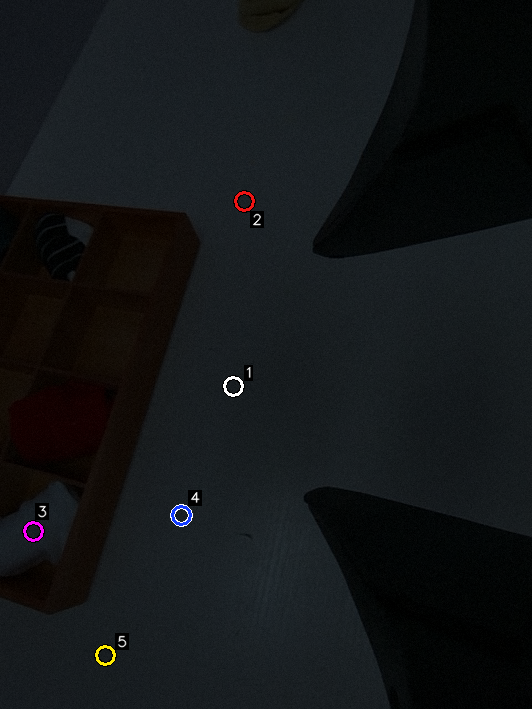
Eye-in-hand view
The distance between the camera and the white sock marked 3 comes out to 12.7 inches.
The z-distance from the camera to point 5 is 13.1 inches.
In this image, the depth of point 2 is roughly 18.3 inches.
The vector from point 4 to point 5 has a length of 4.6 inches.
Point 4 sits 14.2 inches from the camera.
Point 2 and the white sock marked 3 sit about 14.3 inches from each other.
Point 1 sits 15.5 inches from the camera.
